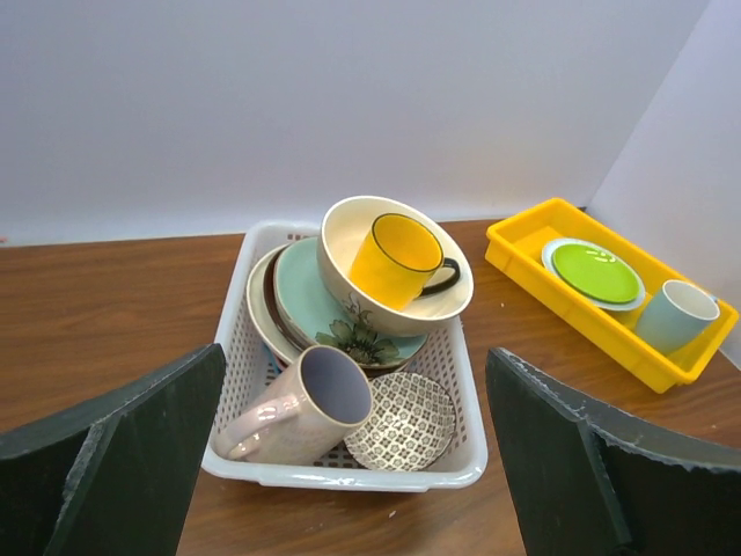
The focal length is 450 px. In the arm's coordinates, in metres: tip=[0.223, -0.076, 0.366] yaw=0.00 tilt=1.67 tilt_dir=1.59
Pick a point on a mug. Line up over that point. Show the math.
Mug: at (322, 394)
Where the gripper would land: below the picture
Offset right in the picture ≈ 0.004 m
Offset up in the picture ≈ 0.157 m
Picture right, in the arm's axes = (cos(yaw), sin(yaw)) = (cos(0.00), sin(0.00)) = (1.000, 0.000)
Picture up, in the arm's axes = (-sin(yaw), cos(yaw)) = (0.000, 1.000)
Move = offset right · picture right + offset up · picture up = 0.004 · (1.000, 0.000) + 0.157 · (0.000, 1.000) = (0.004, 0.157) m
New position = tip + move = (0.223, -0.076) + (0.004, 0.157) = (0.227, 0.081) m
Length of the move = √(0.004² + 0.157²) = 0.157 m
Lined up before moving (within 0.02 m)? 0.157 ≥ 0.02, so no
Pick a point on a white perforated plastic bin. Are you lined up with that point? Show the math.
White perforated plastic bin: at (444, 361)
Where the gripper would land: below the picture
Offset right in the picture ≈ 0.138 m
Offset up in the picture ≈ 0.226 m
Picture right, in the arm's axes = (cos(yaw), sin(yaw)) = (cos(0.00), sin(0.00)) = (1.000, 0.000)
Picture up, in the arm's axes = (-sin(yaw), cos(yaw)) = (0.000, 1.000)
Move = offset right · picture right + offset up · picture up = 0.138 · (1.000, 0.000) + 0.226 · (0.000, 1.000) = (0.138, 0.226) m
New position = tip + move = (0.223, -0.076) + (0.138, 0.226) = (0.361, 0.150) m
Length of the move = √(0.138² + 0.226²) = 0.265 m
Lined up (within 0.02 m)? 0.265 ≥ 0.02, so no
